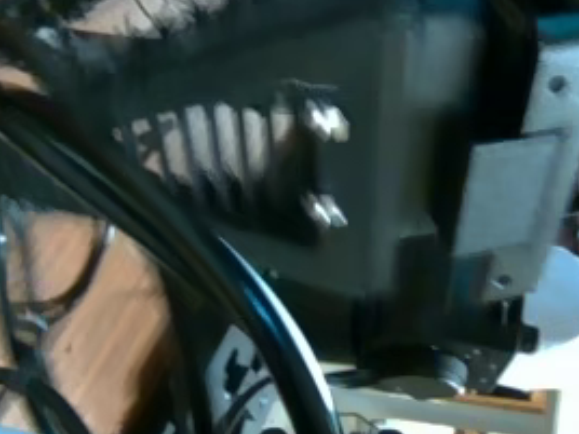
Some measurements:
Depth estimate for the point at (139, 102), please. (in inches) That's 4.4 inches.
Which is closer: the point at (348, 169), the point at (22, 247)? I'd say the point at (348, 169).
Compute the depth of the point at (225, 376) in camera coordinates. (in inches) Approximately 16.0 inches.
